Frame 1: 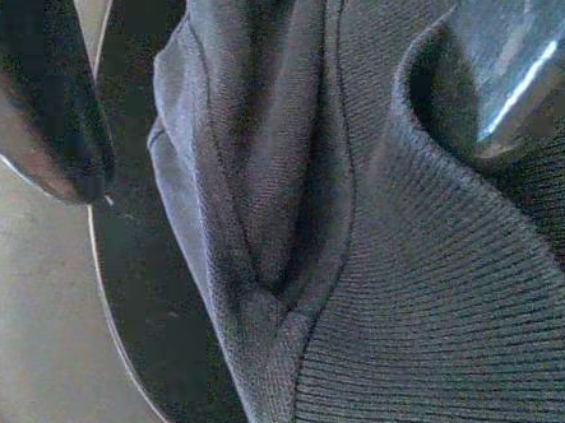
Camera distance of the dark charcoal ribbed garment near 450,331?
about 79 millimeters
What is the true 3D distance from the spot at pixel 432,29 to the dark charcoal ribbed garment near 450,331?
about 46 millimeters
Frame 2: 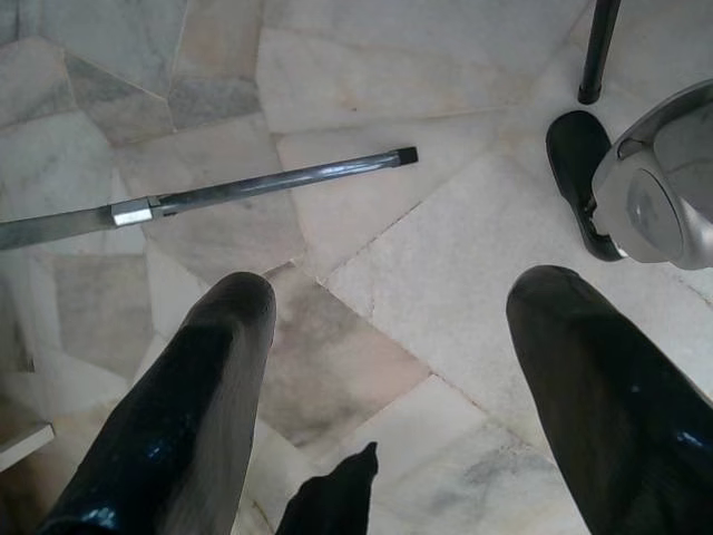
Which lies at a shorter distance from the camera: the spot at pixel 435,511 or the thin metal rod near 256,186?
the thin metal rod near 256,186
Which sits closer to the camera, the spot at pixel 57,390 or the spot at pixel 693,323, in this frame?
the spot at pixel 693,323
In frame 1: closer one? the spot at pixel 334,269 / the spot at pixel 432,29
the spot at pixel 432,29
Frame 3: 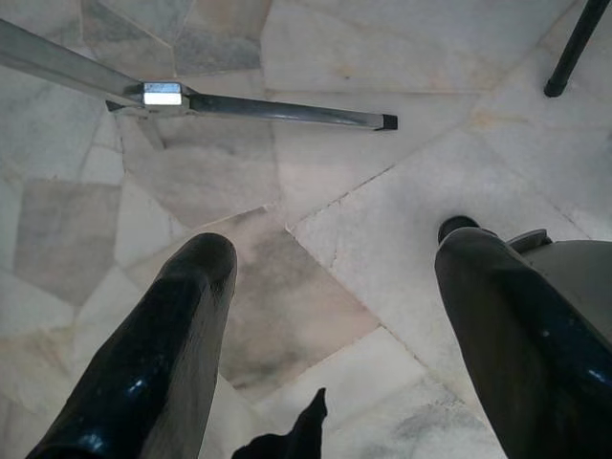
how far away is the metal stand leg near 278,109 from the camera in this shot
about 460 millimeters
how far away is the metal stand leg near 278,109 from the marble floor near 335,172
about 192 millimeters
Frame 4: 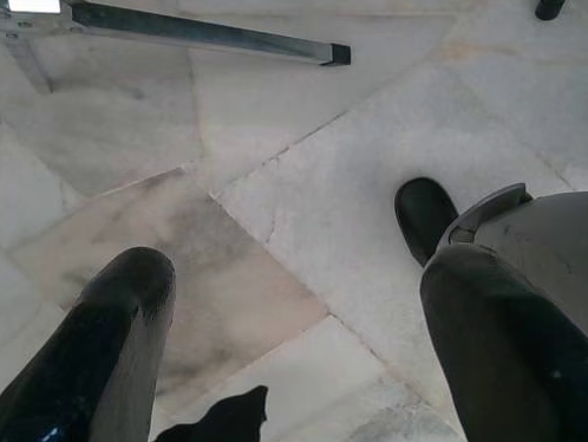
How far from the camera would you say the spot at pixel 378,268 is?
about 631 millimeters
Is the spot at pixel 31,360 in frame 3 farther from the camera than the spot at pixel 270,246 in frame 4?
yes
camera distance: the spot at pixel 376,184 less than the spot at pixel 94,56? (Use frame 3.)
yes
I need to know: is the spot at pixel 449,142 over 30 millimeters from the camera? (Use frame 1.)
yes
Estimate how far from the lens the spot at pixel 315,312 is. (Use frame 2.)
about 724 millimeters
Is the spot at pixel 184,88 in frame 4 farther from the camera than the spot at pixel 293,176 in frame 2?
yes
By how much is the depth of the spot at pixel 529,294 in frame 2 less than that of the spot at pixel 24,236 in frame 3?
736 millimeters
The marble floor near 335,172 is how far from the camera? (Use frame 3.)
about 628 millimeters
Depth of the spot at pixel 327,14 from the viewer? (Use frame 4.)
about 601 millimeters
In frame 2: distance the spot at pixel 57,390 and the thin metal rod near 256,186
about 856 millimeters
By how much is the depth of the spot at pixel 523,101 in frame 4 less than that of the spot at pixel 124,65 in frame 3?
103 millimeters
